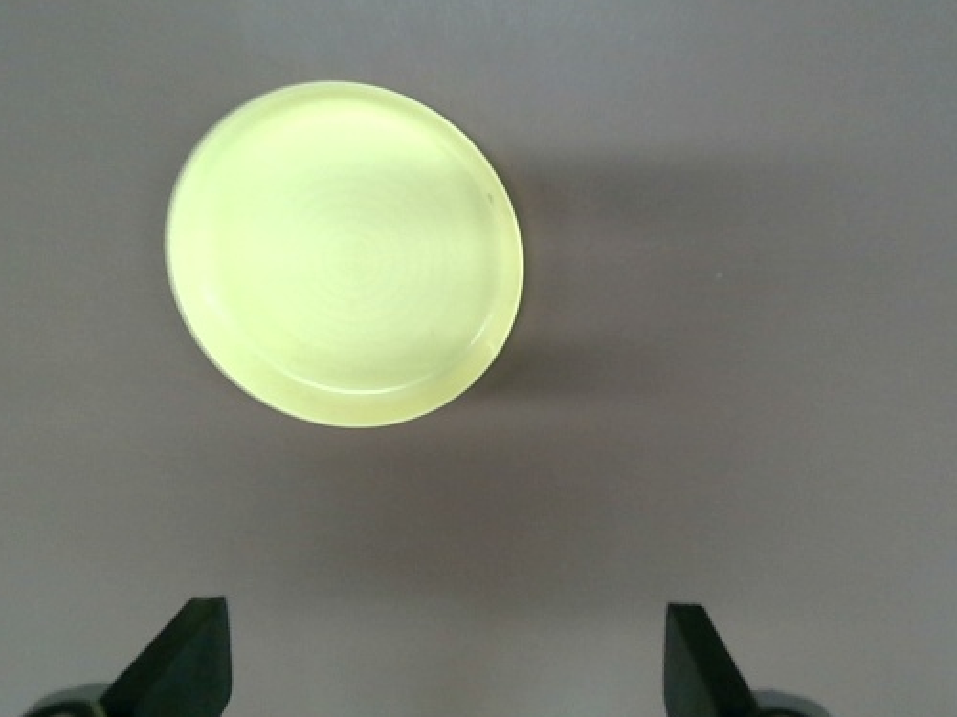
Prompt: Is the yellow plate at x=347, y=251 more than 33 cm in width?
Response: no

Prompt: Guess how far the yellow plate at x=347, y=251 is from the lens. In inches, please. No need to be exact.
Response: 16

